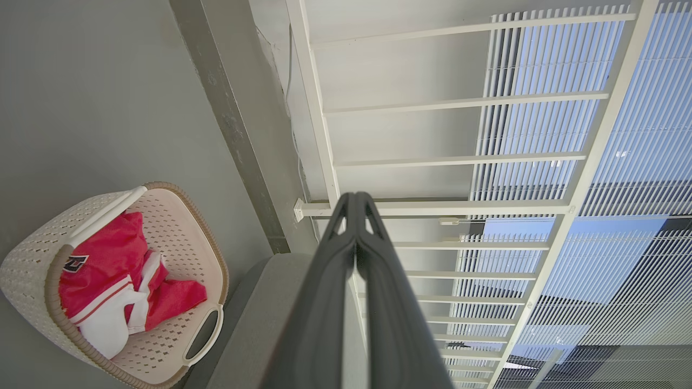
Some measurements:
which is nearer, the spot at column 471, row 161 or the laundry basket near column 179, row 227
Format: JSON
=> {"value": "laundry basket near column 179, row 227"}
